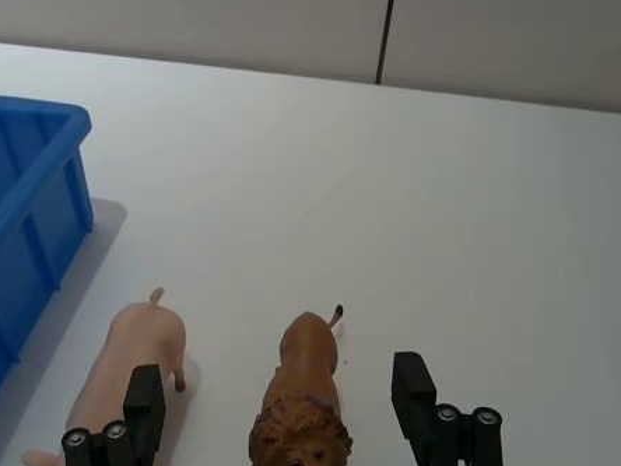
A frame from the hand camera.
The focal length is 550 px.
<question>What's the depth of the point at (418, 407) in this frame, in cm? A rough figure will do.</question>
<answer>16 cm.</answer>
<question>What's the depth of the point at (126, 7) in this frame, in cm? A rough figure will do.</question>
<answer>46 cm.</answer>
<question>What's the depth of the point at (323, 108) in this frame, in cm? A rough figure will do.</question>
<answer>44 cm.</answer>
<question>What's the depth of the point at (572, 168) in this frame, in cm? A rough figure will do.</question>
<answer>39 cm.</answer>
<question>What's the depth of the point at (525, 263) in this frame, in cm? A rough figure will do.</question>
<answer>32 cm.</answer>
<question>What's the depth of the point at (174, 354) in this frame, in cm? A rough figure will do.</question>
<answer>21 cm.</answer>
